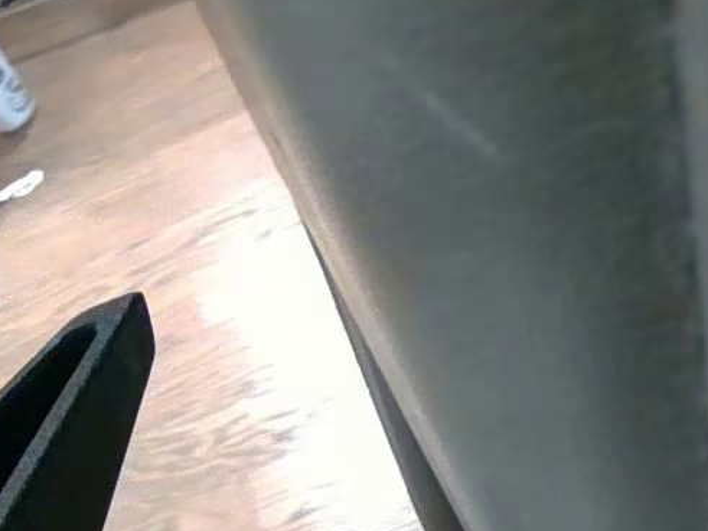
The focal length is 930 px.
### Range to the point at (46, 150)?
185.4cm

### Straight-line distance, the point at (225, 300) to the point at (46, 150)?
75.2cm

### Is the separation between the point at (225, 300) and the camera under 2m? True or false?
True

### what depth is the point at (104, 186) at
165.7cm

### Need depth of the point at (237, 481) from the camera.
104.1cm

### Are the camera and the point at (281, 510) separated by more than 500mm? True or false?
True

